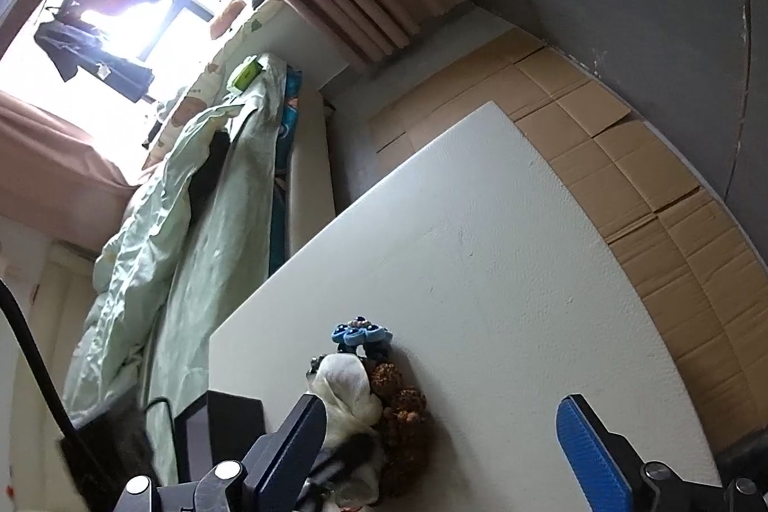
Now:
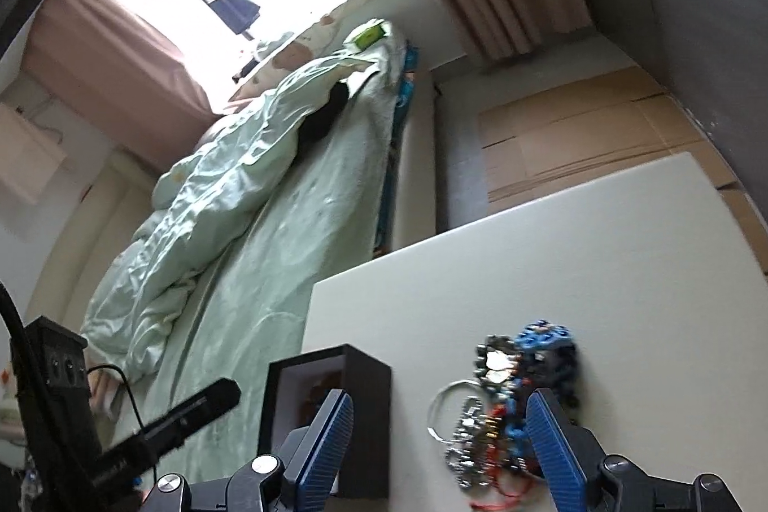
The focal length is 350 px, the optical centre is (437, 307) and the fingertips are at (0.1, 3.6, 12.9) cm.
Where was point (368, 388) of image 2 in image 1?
[240, 426]
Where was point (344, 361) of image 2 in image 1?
[208, 406]
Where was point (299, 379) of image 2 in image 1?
[204, 425]
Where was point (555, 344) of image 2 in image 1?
[359, 340]
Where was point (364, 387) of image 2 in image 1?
[236, 426]
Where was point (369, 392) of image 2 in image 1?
[242, 428]
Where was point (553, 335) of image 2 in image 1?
[361, 331]
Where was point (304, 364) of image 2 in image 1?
[195, 414]
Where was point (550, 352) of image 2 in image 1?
[365, 348]
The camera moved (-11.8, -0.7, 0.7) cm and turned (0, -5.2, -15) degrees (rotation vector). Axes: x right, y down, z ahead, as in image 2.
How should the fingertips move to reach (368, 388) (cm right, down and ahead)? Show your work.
In image 1: (240, 426)
Lens distortion: too large to triangulate
Depth by eye ≈ 26.6 cm
Right of the camera ≈ -5.5 cm
Down from the camera ≈ 6.4 cm
Offset = (right, down, depth) - fingertips = (-5.5, 6.4, 26.6) - (0.1, 3.6, 12.9) = (-5.6, 2.8, 13.7) cm
Between the fingers? no
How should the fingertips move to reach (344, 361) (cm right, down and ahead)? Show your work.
In image 1: (208, 406)
Lens distortion: too large to triangulate
Depth by eye ≈ 25.3 cm
Right of the camera ≈ -7.0 cm
Down from the camera ≈ 4.0 cm
Offset = (right, down, depth) - fingertips = (-7.0, 4.0, 25.3) - (0.1, 3.6, 12.9) = (-7.1, 0.4, 12.4) cm
Between the fingers? no
